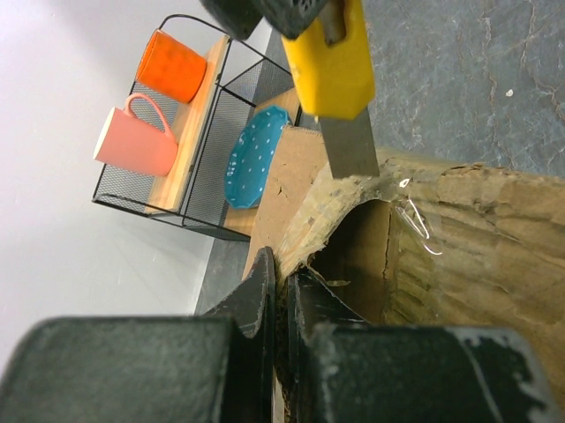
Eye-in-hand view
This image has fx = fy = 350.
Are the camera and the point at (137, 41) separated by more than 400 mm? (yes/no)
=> yes
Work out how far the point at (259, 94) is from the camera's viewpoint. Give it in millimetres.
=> roughly 780 mm
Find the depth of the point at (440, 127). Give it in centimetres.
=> roughly 37.6 cm
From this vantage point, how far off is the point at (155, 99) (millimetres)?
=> roughly 625 mm
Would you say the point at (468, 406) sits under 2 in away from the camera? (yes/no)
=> yes
